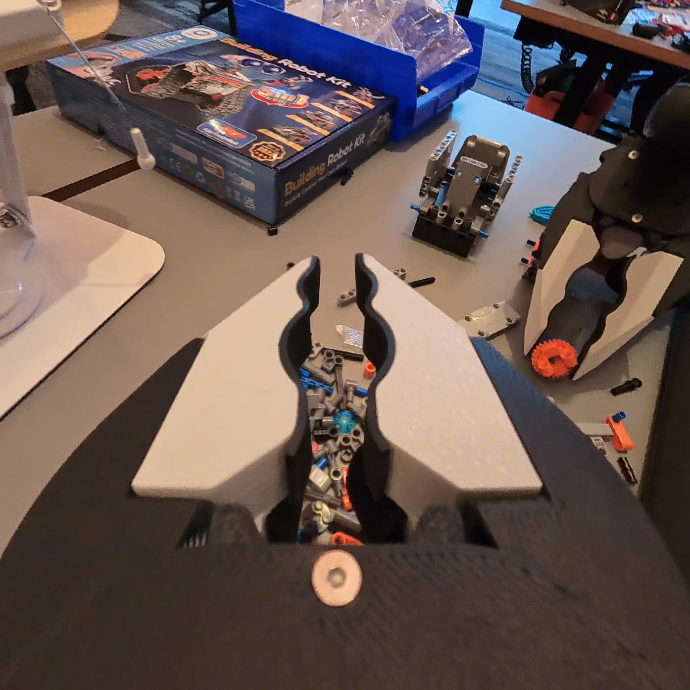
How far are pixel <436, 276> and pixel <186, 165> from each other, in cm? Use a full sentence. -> The Euclidean distance from pixel <436, 276> to pixel <186, 165> measures 26.5 centimetres.
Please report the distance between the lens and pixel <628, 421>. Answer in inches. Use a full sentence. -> The camera sees pixel <628, 421> at a depth of 11.6 inches.
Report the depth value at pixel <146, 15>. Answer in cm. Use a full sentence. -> From the lens, pixel <146, 15> is about 254.1 centimetres away.
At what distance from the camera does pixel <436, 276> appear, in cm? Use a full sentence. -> The estimated depth of pixel <436, 276> from the camera is 35.6 centimetres.
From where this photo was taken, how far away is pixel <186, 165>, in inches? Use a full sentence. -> The z-distance from the camera to pixel <186, 165> is 14.6 inches.
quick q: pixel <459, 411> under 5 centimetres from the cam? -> no
